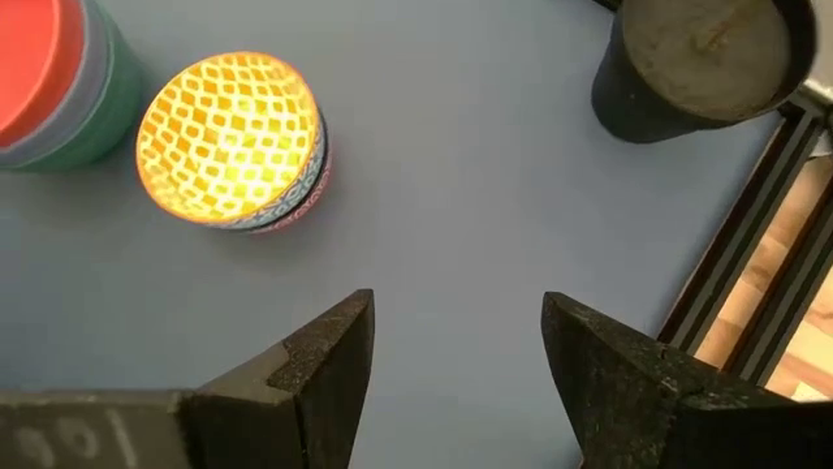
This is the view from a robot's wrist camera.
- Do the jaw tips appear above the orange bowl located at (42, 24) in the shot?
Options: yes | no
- no
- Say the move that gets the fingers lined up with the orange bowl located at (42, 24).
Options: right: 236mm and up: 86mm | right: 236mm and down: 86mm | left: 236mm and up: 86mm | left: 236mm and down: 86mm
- left: 236mm and up: 86mm
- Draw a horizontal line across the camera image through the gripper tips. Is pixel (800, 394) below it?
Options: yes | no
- yes
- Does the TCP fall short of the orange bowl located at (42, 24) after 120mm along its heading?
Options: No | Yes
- Yes
